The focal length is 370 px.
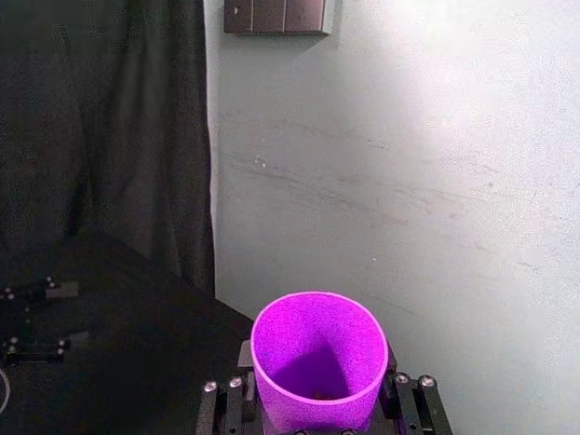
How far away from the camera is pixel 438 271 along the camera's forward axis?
70.7 centimetres

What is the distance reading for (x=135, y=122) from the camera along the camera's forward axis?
87.6cm

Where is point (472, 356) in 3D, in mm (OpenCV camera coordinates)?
(355, 270, 707)

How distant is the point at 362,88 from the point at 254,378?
67.3 cm

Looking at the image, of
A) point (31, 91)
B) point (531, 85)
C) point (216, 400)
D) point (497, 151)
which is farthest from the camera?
point (31, 91)

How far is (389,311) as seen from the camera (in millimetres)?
794

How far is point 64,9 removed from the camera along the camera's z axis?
28.29 inches

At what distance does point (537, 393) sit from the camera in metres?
0.653

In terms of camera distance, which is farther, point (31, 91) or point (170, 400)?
point (31, 91)

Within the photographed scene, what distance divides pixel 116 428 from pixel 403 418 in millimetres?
424

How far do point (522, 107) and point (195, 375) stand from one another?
0.628 meters

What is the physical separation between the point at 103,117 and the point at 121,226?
272mm

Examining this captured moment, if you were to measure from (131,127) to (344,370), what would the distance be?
34.21 inches

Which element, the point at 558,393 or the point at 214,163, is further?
the point at 214,163

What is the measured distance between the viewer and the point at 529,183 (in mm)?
583

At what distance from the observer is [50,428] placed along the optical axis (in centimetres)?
41.5

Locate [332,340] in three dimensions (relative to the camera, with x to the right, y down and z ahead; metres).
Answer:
(0.018, 0.053, 0.158)

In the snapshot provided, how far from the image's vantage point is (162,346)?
54.2cm

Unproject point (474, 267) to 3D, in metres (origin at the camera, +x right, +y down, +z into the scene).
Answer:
(0.336, 0.092, 0.665)

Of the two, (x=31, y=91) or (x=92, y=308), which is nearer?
(x=92, y=308)

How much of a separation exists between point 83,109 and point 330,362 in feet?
2.775

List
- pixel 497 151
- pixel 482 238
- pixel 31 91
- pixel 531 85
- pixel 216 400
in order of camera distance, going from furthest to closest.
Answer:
pixel 31 91 → pixel 482 238 → pixel 497 151 → pixel 531 85 → pixel 216 400

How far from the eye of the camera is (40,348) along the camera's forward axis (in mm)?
380
